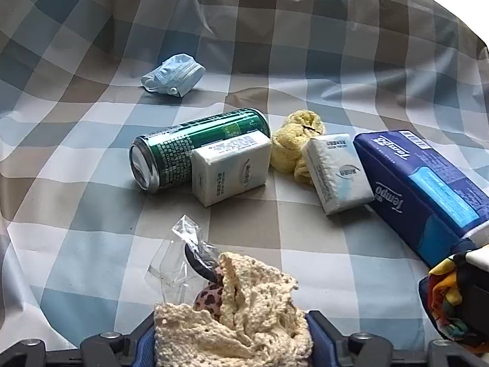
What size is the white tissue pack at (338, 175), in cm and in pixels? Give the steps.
Actual size ≈ 7.8 cm
Endpoints: (322, 135), (351, 208)
Size in pixels = √((351 − 322)² + (208 − 135)²) = 79 px
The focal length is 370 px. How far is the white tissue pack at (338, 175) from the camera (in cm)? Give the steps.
Depth = focal length × actual size ÷ size in pixels = 370 × 7.8 ÷ 79 = 36.5 cm
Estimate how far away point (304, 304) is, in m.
0.285
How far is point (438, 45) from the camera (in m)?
0.565
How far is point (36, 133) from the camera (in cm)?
41.3
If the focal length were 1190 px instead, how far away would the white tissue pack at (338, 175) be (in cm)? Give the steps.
Depth = focal length × actual size ÷ size in pixels = 1190 × 7.8 ÷ 79 = 117.5 cm
